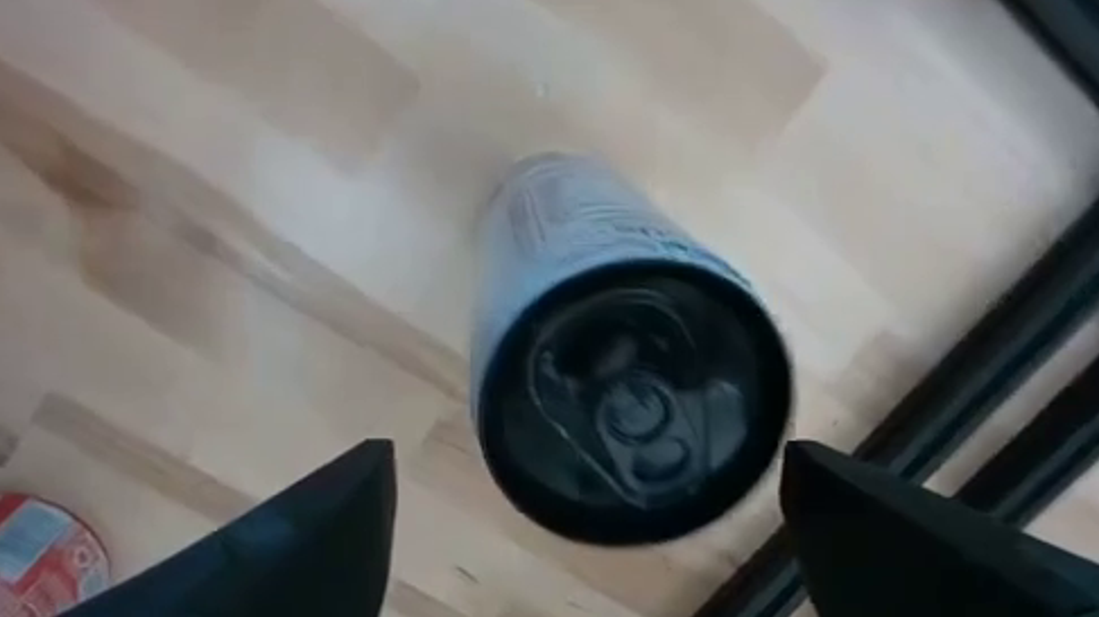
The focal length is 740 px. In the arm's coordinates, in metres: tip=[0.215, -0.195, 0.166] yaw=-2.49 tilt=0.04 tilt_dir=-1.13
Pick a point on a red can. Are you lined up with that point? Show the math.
Red can: pixel (7, 563)
Spot straight below the gripper: (593, 403)
Gap right in the image ~ -0.199 m
Gap up in the image ~ -0.104 m
Image right, in the arm's axes = (cos(yaw), sin(yaw)) = (cos(-2.49), sin(-2.49)) = (-0.795, -0.606)
Image up, in the arm's axes = (-sin(yaw), cos(yaw)) = (0.606, -0.795)
Move = gap right * image right + gap up * image up = -0.199 * (-0.795, -0.606) + (-0.104) * (0.606, -0.795) = (0.095, 0.203) m
New position = tip + move = (0.215, -0.195) + (0.095, 0.203) = (0.310, 0.008) m
Length of the move = sqrt(0.095**2 + 0.203**2) = 0.224 m
Lined up (within 0.02 m)? 0.224 >= 0.02, so no
